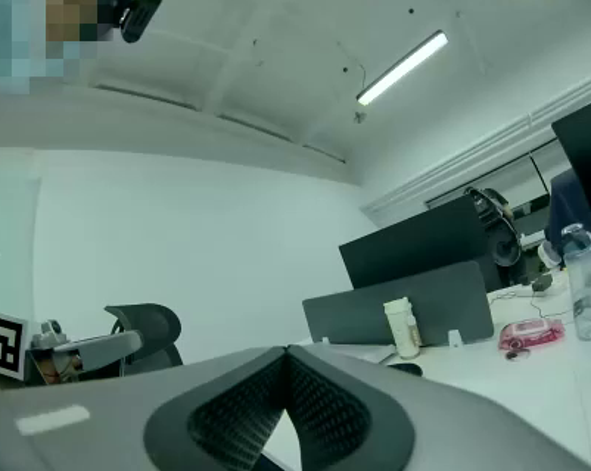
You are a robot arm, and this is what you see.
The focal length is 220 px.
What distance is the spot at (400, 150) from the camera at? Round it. about 3.3 m
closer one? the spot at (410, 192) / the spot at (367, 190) the spot at (410, 192)
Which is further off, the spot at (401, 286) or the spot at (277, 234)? the spot at (277, 234)
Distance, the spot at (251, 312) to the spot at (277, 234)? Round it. about 0.9 m
